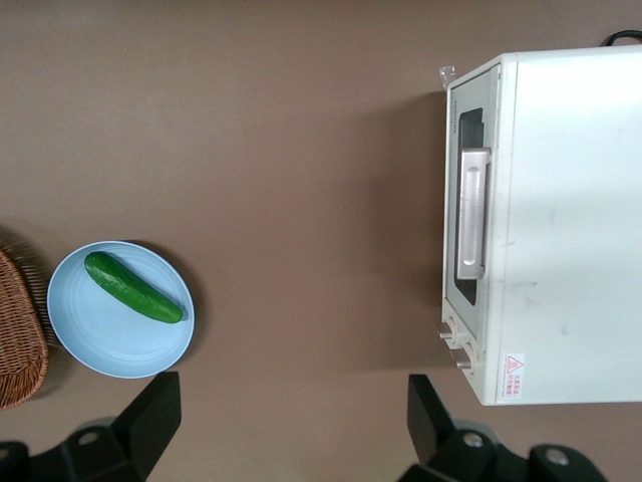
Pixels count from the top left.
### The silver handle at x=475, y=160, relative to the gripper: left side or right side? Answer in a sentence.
From the hand's current position, the silver handle at x=475, y=160 is to the right.

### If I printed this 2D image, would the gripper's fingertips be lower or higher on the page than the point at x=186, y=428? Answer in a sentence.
The gripper's fingertips are higher in the 2D image.

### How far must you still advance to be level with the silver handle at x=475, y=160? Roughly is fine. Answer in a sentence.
Counting only the direction the gripper points, the silver handle at x=475, y=160 is ahead of the jaw tips by 24 cm.

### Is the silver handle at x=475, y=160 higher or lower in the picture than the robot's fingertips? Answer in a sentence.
In the picture, the silver handle at x=475, y=160 appears higher than the robot's fingertips.

